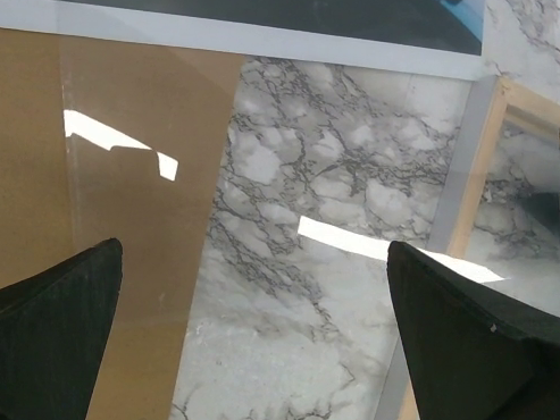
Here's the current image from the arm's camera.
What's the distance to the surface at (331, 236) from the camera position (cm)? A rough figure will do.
Looks like 28 centimetres.
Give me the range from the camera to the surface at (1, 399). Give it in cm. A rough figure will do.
Depth: 8 centimetres.
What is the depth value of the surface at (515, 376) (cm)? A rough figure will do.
The camera is 7 centimetres from the surface at (515, 376).
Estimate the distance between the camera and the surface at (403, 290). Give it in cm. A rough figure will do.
Around 13 centimetres.
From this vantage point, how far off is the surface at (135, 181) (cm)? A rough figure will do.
23 centimetres or so.
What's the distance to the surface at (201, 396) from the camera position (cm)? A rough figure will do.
Roughly 26 centimetres.
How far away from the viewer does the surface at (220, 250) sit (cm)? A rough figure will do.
I'd estimate 26 centimetres.
